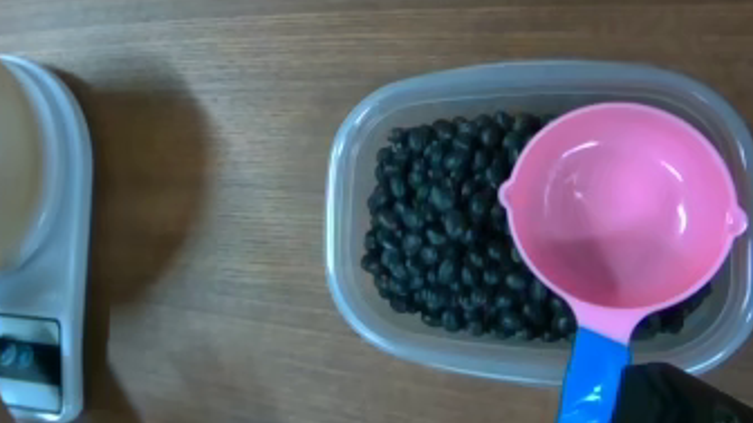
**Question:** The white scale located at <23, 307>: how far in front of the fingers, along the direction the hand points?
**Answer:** 0.272m

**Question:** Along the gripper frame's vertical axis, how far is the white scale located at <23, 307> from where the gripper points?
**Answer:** down by 0.201m

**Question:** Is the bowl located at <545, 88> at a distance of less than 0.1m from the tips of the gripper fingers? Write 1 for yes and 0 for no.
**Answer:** 0

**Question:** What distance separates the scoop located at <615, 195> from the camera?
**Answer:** 0.278m

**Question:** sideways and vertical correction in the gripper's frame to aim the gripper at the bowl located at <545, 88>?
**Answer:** right by 0.103m / down by 0.033m

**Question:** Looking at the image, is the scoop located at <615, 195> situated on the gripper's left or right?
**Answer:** right

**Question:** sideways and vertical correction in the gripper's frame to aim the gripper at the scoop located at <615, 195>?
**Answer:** right by 0.127m / down by 0.067m

